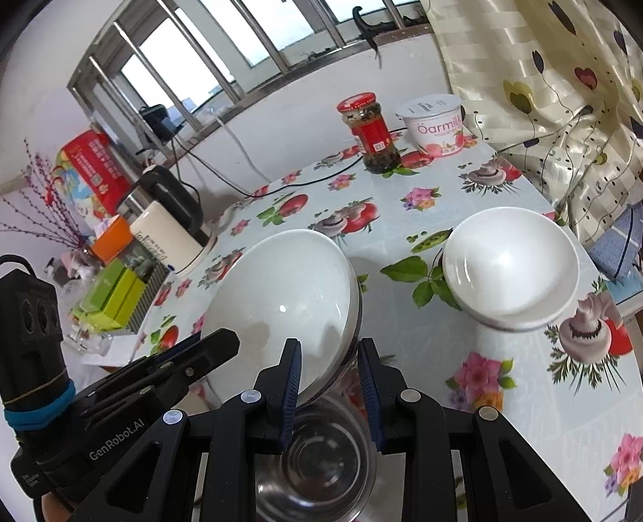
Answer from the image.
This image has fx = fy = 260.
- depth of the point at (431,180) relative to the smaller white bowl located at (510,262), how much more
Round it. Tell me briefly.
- The gap is 16 cm.
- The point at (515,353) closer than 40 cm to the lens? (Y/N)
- Y
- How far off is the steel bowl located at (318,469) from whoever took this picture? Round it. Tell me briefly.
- I'd estimate 17 cm.
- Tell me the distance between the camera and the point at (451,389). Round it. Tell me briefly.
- Approximately 17 cm.
